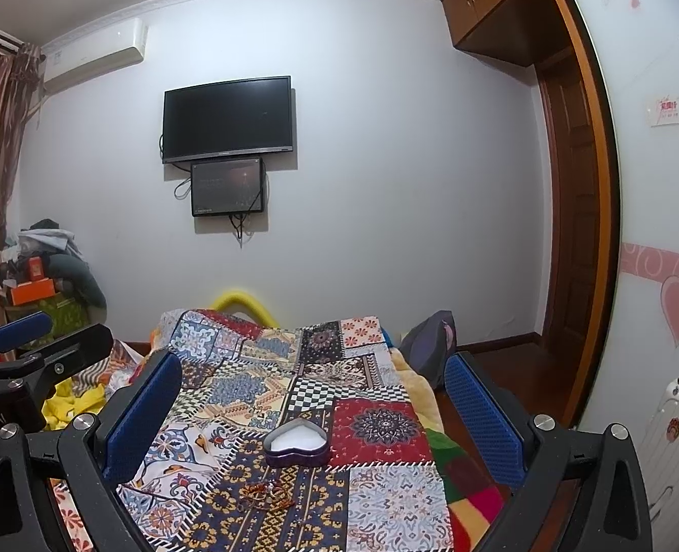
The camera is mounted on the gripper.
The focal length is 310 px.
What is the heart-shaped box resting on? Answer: The heart-shaped box is resting on a patchwork-patterned cloth.
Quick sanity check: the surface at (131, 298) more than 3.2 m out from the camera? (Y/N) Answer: N.
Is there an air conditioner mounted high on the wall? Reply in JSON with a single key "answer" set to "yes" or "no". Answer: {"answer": "yes"}
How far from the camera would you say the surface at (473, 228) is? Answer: 1.78 m.
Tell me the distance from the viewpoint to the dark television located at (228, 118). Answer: 1.43 m.
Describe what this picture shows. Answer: A room with pale walls is seen past black and blue gripper fingers, with a colourful patterned cloth in front, two dark screens on the wall, clutter on the left and a brown wooden door on the right.
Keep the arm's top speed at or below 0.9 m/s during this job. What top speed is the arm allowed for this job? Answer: 0.9 m/s
